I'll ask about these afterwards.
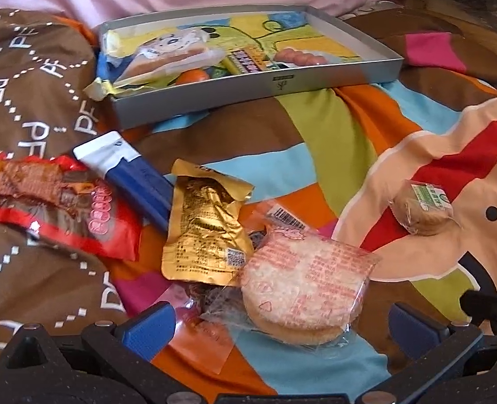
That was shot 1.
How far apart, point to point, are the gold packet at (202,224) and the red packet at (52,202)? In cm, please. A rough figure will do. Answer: 11 cm
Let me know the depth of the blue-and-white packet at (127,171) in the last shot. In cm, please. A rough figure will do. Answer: 24 cm
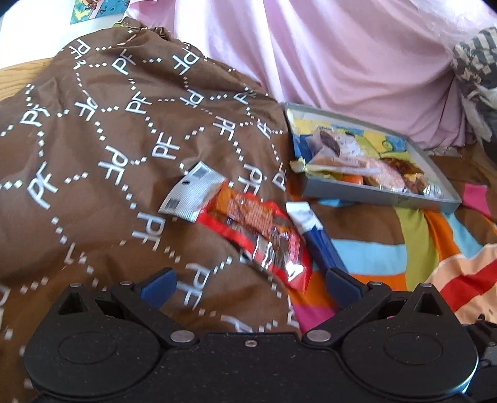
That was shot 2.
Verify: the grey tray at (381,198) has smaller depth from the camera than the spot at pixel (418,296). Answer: No
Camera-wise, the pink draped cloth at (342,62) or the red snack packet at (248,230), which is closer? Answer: The red snack packet
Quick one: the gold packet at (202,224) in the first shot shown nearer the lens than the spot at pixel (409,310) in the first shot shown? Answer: No
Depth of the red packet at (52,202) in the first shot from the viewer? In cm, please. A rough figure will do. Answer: 20 cm
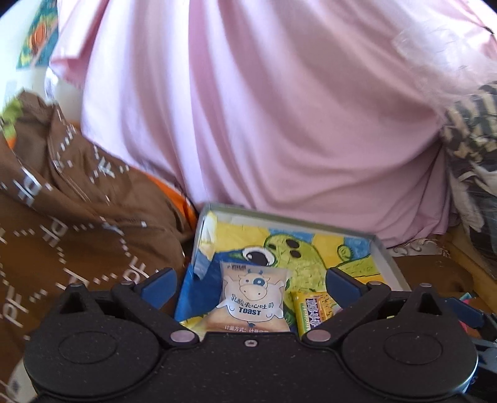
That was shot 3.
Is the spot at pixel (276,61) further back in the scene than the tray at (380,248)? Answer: No
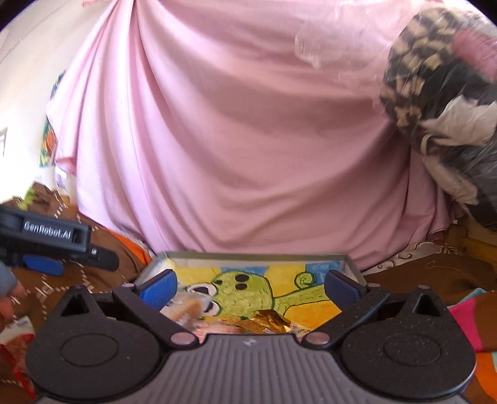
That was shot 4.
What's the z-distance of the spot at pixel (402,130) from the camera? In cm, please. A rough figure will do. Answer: 30 cm
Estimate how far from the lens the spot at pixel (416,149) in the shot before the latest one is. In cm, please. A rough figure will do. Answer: 40 cm
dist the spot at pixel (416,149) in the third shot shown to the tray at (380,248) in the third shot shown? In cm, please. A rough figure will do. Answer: 23 cm
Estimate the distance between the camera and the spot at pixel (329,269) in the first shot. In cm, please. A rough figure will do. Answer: 19 cm
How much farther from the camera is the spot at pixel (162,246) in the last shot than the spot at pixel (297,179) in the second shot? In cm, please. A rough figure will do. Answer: 12 cm
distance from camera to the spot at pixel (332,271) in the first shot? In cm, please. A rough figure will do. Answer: 19 cm
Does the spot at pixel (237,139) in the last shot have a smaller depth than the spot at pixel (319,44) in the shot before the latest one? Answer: No
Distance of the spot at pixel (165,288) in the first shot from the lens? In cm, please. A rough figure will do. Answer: 20 cm
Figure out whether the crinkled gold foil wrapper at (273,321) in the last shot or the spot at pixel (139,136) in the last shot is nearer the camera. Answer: The crinkled gold foil wrapper at (273,321) in the last shot
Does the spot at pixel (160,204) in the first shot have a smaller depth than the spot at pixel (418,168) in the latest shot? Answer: Yes
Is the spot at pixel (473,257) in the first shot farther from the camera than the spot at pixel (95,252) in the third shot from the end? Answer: Yes
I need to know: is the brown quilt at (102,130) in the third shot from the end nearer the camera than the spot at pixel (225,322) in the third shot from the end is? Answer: No
